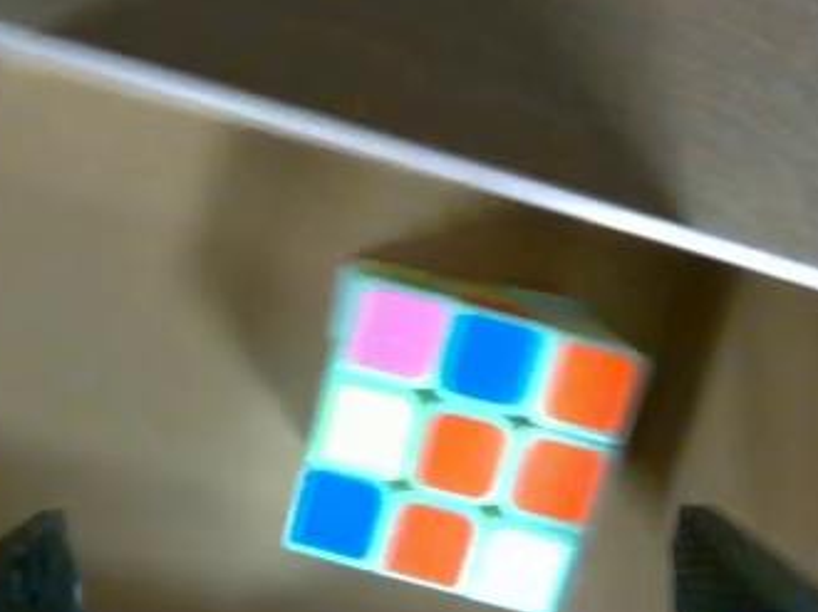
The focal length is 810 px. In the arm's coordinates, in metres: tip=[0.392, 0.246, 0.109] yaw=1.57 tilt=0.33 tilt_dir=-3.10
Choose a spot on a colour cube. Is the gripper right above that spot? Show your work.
Colour cube: pixel (484, 385)
Going straight down, the gripper lands at: (357, 407)
Error right in the image ≈ 0.024 m
Error up in the image ≈ 0.004 m
Image right, in the arm's axes = (cos(yaw), sin(yaw)) = (cos(1.57), sin(1.57)) = (0.001, 1.000)
Image up, in the arm's axes = (-sin(yaw), cos(yaw)) = (-1.000, 0.001)
Move = error right · image right + error up · image up = 0.024 · (0.001, 1.000) + 0.004 · (-1.000, 0.001) = (-0.004, 0.024) m
Goal = tip + move = (0.392, 0.246) + (-0.004, 0.024) = (0.388, 0.270) m
Length of the move = √((-0.004)² + 0.024²) = 0.024 m
Lined up (within 0.02 m)? 0.024 ≥ 0.02, so no
